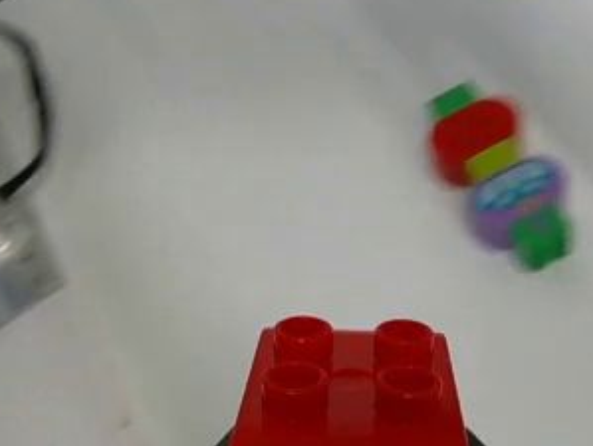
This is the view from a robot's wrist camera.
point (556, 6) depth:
0.59 m
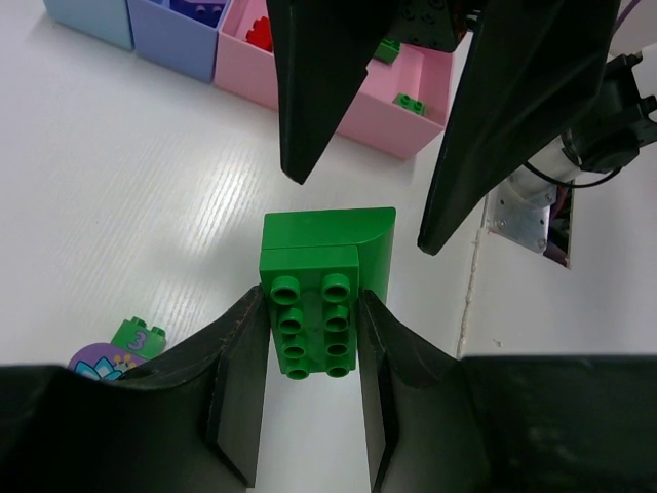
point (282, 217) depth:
0.14 m
